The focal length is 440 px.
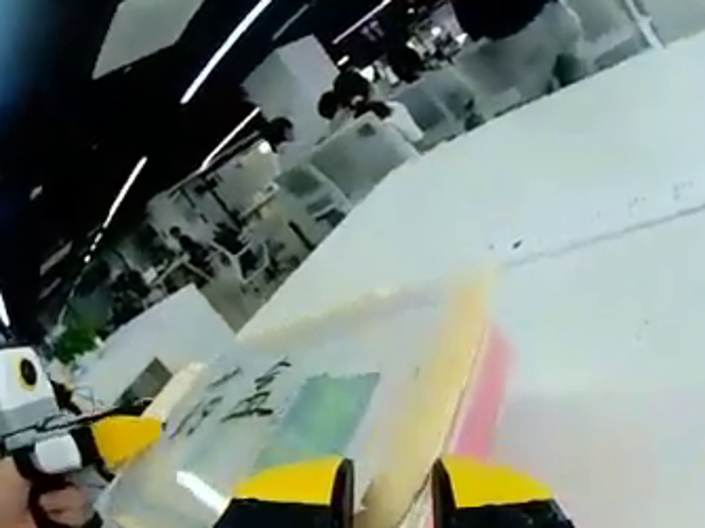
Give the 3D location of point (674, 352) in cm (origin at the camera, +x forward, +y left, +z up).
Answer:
(18.2, -16.4, -4.6)

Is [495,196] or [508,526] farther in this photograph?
[495,196]

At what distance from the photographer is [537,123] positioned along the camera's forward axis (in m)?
0.680

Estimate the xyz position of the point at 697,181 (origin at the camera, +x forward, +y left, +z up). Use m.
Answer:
(0.272, -0.272, 0.066)

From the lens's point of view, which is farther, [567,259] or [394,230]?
[394,230]

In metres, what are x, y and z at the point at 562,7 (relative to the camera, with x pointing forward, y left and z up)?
(1.494, -0.862, 1.088)

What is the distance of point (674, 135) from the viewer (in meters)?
0.349

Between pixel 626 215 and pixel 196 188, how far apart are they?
4.971 metres

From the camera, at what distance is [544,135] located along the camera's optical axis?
601mm

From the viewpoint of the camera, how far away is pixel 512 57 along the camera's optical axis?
170.3 centimetres

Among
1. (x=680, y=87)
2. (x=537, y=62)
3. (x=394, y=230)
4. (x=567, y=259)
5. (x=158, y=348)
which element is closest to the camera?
(x=567, y=259)

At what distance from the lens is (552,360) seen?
0.243 m

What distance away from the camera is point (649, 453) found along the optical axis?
0.151 m

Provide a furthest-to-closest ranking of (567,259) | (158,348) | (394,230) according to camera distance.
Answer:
(158,348) > (394,230) > (567,259)

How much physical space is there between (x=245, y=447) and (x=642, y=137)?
468 millimetres

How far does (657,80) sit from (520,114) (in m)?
0.320

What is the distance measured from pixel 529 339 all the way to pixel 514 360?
19 millimetres

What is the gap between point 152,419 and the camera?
10.39 inches

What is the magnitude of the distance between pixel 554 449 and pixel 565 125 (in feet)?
1.768

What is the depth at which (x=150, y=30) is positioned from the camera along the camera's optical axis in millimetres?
2875

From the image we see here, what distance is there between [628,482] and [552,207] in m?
0.307

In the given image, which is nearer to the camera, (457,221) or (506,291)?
(506,291)

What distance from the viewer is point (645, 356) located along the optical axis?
0.195 metres
